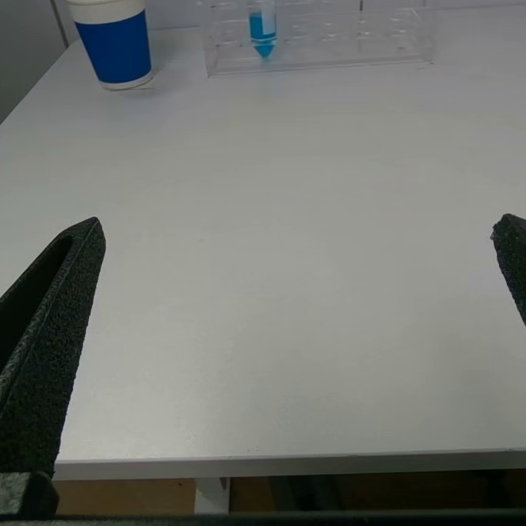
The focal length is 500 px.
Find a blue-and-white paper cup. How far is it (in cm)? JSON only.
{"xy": [108, 16], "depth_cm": 46.3}
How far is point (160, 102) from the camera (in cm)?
48.9
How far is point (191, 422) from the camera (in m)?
0.231
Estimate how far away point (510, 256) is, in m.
0.113
